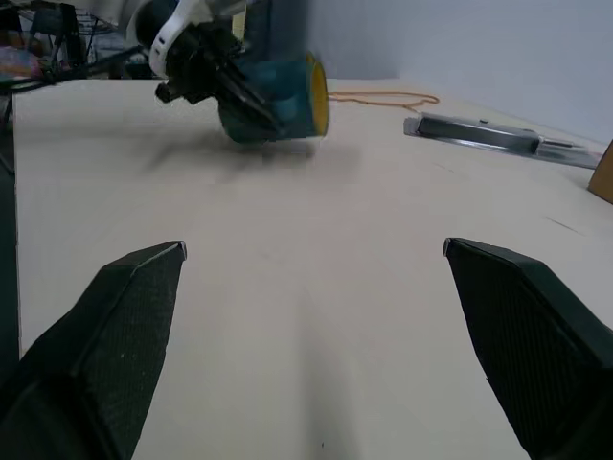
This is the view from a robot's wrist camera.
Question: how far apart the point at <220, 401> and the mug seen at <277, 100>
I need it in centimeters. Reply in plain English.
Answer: Going straight from the point at <220, 401> to the mug seen at <277, 100> covers 25 centimeters.

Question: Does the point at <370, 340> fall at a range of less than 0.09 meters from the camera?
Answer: no

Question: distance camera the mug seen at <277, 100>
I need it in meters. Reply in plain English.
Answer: In this image, the depth of the mug seen at <277, 100> is roughly 0.32 meters.

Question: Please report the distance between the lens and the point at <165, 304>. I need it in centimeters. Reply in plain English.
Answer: In this image, the depth of the point at <165, 304> is roughly 9 centimeters.

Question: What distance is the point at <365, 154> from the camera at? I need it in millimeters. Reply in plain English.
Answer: The point at <365, 154> is at a depth of 401 millimeters.

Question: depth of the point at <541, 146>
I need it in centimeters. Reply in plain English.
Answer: The distance from the camera to the point at <541, 146> is 48 centimeters.

